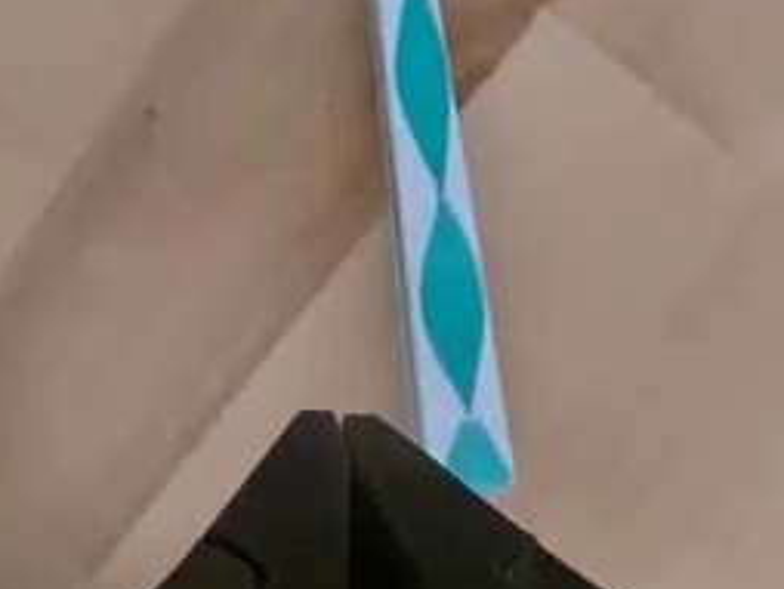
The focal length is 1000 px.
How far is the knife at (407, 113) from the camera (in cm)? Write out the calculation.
Physical size ≈ 1.1 cm
Edges: (381, 117), (454, 106)
Size in the image = √((454 − 381)² + (117 − 106)²) = 74 px
Depth = focal length × physical size ÷ size in the image = 1000 × 1.1 ÷ 74 = 14.9 cm
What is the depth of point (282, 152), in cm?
16.6
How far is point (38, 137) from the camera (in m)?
0.17
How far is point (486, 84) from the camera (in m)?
0.16
